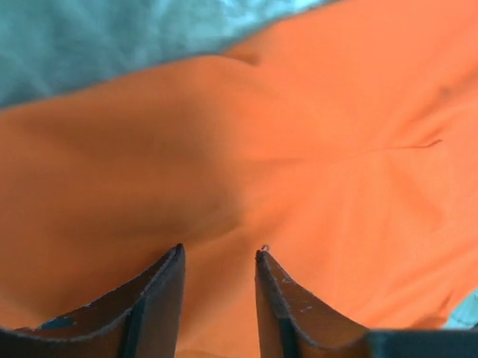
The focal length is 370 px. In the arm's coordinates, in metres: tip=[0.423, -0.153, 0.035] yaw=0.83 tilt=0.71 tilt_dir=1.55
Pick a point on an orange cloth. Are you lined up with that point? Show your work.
Orange cloth: pixel (361, 140)
Going straight down, the gripper lands at: (200, 240)
Offset right in the image ≈ 0.096 m
Offset up in the image ≈ 0.033 m
Image right, in the arm's axes = (cos(yaw), sin(yaw)) = (cos(0.83), sin(0.83)) = (0.675, 0.738)
Image up, in the arm's axes = (-sin(yaw), cos(yaw)) = (-0.738, 0.675)
Move = offset right · image right + offset up · image up = 0.096 · (0.675, 0.738) + 0.033 · (-0.738, 0.675) = (0.040, 0.093) m
Goal = tip + move = (0.423, -0.153) + (0.040, 0.093) = (0.463, -0.060) m
Length of the move = √(0.040² + 0.093²) = 0.101 m
Lined up (within 0.02 m)? 0.101 ≥ 0.02, so no
